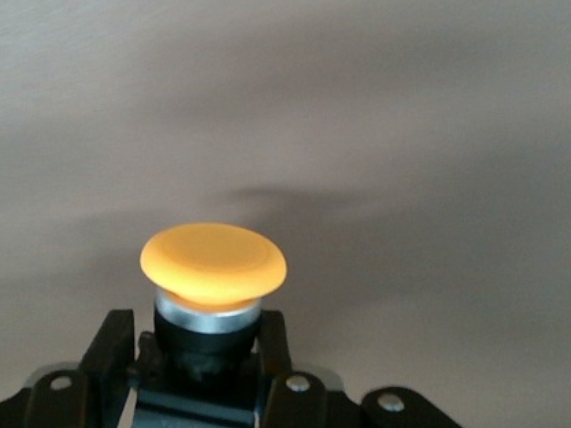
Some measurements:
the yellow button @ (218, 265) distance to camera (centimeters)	14.0
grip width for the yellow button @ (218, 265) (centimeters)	3.9
